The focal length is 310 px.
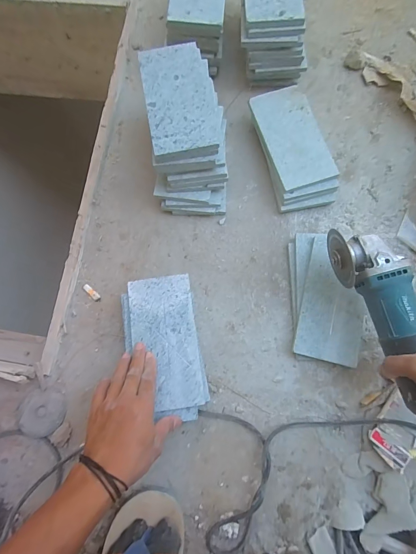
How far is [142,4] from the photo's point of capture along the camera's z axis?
70.2cm

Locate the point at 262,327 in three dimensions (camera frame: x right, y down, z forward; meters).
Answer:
(0.092, 0.085, 0.529)

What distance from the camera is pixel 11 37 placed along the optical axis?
0.813m

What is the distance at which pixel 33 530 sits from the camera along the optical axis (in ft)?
0.972

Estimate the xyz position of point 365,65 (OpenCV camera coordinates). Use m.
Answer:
(0.320, -0.429, 0.636)

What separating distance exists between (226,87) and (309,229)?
0.355 metres

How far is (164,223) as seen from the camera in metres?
0.586

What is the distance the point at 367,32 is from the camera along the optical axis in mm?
662

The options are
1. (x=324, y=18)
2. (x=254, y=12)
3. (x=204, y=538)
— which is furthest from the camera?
(x=324, y=18)

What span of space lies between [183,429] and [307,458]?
195 mm

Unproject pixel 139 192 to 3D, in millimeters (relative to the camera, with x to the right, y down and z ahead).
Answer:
(-130, -160, 597)

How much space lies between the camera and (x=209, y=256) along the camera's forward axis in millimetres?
566

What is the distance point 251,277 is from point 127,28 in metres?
0.602

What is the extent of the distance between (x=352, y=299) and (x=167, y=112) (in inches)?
16.36

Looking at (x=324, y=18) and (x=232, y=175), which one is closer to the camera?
(x=232, y=175)

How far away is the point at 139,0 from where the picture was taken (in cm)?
71.0

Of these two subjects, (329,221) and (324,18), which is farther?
(324,18)

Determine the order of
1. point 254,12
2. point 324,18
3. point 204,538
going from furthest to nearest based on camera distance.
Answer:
point 324,18, point 254,12, point 204,538

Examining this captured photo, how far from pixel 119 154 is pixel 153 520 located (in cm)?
62.4

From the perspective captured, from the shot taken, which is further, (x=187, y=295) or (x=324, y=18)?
(x=324, y=18)

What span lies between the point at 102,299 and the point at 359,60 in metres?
0.689

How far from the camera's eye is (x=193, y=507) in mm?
457

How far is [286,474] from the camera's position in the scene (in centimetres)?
47.2
